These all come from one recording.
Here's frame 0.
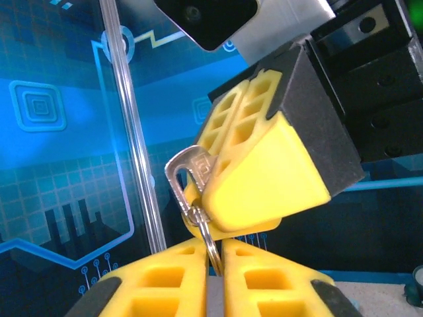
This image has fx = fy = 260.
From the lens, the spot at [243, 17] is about 11.7 cm away.
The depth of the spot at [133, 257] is 77.9 cm.
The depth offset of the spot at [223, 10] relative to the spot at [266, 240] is -60.4 cm.
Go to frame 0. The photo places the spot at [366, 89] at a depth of 10.6 cm.
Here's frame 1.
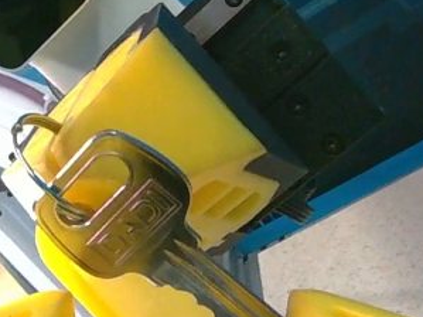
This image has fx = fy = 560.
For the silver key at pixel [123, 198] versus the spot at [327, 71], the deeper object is the spot at [327, 71].
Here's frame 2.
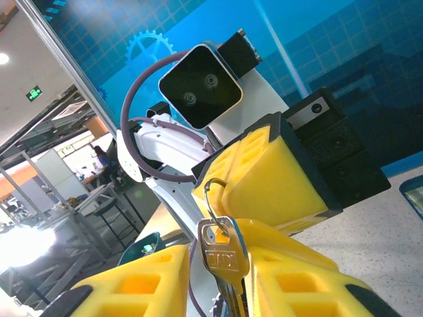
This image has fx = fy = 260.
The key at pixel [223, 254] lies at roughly 8.4 cm from the camera.
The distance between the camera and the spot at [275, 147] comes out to 9.9 cm.
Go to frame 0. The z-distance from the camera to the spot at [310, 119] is 8.6 cm.
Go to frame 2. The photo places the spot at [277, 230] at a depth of 9.1 cm.
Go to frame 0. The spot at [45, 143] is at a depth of 59.2 cm.
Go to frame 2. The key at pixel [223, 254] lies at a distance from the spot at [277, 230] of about 2.2 cm.
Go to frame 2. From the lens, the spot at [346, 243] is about 53.6 cm away.
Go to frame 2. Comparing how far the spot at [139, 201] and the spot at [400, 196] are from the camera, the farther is the spot at [139, 201].
